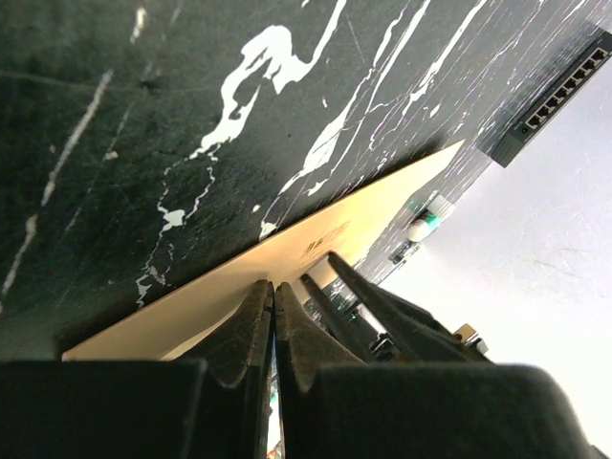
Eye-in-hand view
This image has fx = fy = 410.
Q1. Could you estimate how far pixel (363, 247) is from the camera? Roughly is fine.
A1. 0.27 metres

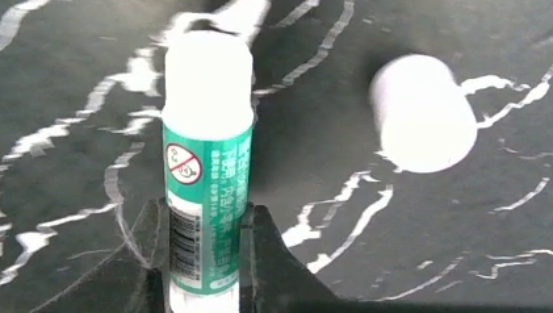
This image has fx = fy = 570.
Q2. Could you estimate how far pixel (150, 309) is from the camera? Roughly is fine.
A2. 0.08 metres

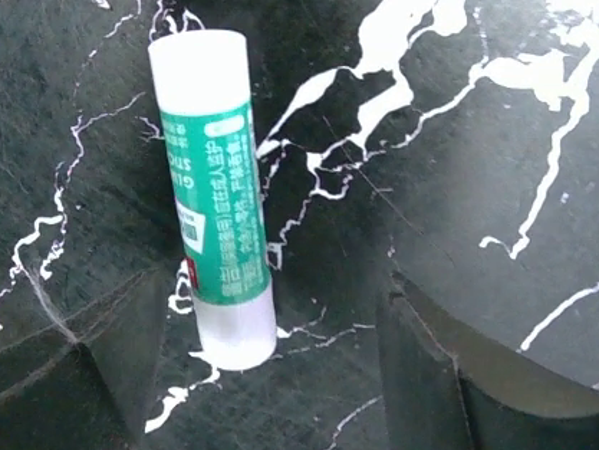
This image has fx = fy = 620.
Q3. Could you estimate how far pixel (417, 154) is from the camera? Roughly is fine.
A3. 0.15 metres

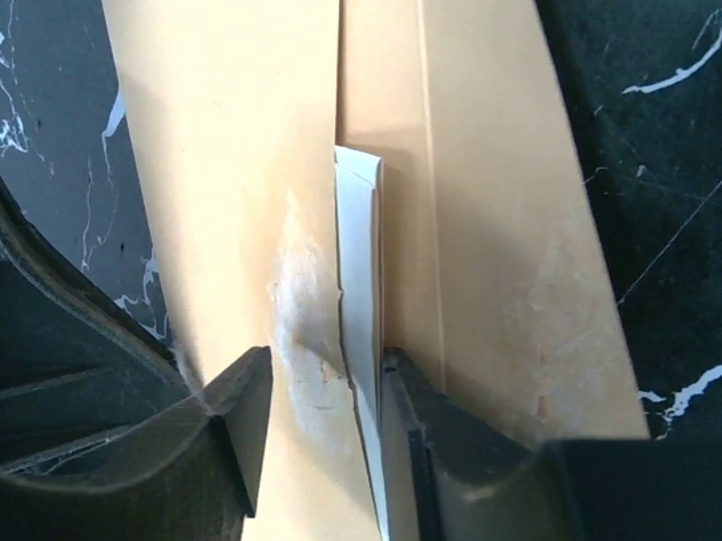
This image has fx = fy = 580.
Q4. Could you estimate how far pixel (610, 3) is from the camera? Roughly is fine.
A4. 0.10 metres

